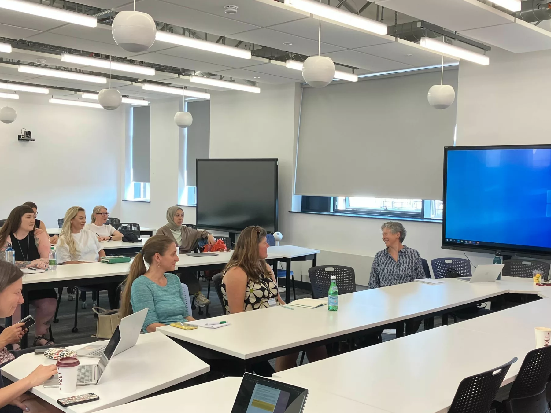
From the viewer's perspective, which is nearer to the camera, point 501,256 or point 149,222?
point 501,256

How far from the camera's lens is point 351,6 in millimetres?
6887

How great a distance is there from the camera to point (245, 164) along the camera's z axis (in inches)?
397

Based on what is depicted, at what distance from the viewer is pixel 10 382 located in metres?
2.77

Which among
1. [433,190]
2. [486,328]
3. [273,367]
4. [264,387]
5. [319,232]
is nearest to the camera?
[264,387]

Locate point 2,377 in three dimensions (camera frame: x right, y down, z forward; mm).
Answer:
(-1253, 790, 2713)

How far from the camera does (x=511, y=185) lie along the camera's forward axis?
6770mm

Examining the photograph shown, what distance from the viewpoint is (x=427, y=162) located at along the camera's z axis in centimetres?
828

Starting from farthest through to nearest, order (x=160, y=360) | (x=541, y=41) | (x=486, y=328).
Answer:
(x=541, y=41)
(x=486, y=328)
(x=160, y=360)

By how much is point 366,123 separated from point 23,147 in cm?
764

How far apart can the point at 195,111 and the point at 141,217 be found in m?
2.88

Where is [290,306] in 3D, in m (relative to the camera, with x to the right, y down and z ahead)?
(0.11, 0.73, 4.29)

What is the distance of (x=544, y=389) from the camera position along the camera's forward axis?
2.91 meters

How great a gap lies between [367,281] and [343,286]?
12.3ft

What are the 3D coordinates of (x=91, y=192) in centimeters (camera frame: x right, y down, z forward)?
(-423, -31, 1364)

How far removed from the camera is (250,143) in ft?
35.1

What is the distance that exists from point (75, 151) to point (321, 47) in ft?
26.6

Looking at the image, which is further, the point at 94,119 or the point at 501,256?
the point at 94,119

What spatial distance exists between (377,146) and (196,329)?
597 centimetres

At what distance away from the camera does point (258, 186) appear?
9.89 m

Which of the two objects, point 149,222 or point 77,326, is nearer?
point 77,326

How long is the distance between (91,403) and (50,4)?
18.6ft

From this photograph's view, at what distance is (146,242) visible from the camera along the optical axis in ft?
12.8
